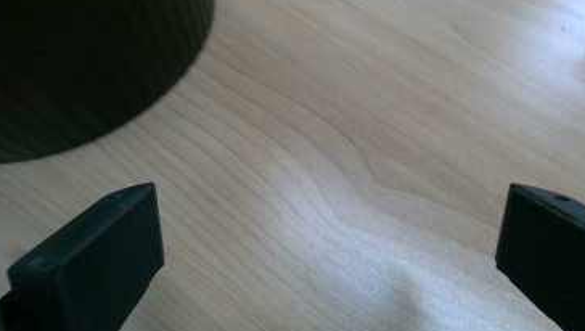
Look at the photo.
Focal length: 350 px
The distance between the lens and the spot at pixel column 436, row 233 is 14.6cm.
Of the spot at pixel column 412, row 179 and the spot at pixel column 386, row 40, the more distant from the viewpoint is the spot at pixel column 386, row 40.
Between the spot at pixel column 132, row 249 and the spot at pixel column 294, row 100, the one closer to the camera is the spot at pixel column 132, row 249.
Measured point to point, the spot at pixel column 386, row 40 and the spot at pixel column 201, row 187 are 12.8cm apart.
As far as I can tell, the spot at pixel column 566, row 275 is 6.7cm from the camera.
The distance of the spot at pixel column 566, row 275 from the spot at pixel column 294, row 100 is about 13.6cm.
